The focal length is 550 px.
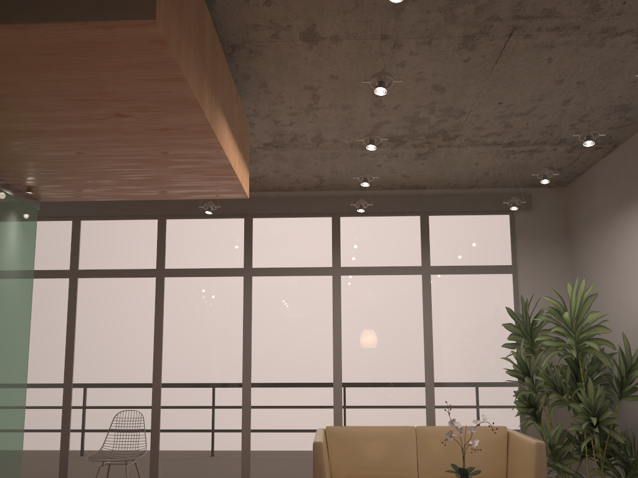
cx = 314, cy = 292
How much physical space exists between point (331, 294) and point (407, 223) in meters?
1.21

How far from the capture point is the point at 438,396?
6076 mm

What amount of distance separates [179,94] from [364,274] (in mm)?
3999

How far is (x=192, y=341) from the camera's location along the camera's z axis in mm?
6256

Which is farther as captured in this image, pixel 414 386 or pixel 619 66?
pixel 414 386

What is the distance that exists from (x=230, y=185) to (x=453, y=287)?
130 inches

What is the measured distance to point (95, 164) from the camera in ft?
11.1

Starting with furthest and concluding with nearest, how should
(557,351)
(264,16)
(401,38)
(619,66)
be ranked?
1. (557,351)
2. (619,66)
3. (401,38)
4. (264,16)

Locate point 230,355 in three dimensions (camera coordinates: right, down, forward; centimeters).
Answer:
(-95, 71, 622)

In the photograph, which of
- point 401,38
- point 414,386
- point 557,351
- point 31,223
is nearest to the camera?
point 401,38

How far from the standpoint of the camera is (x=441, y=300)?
6212 mm

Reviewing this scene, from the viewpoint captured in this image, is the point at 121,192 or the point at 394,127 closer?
the point at 121,192

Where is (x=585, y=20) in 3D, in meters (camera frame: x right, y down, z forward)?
(1.60, -1.61, 3.24)

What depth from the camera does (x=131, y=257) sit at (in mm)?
6408

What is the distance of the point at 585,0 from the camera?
3065mm

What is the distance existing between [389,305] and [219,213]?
223 centimetres

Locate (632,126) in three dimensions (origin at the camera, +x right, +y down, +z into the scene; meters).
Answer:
(2.71, -1.42, 4.70)

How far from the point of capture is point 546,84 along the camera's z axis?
3.99 meters

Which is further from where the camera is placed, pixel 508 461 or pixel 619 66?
pixel 508 461

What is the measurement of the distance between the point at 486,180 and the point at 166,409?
439cm

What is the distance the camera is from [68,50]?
216 cm

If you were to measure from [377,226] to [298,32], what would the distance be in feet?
10.6

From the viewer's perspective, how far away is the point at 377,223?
635 cm
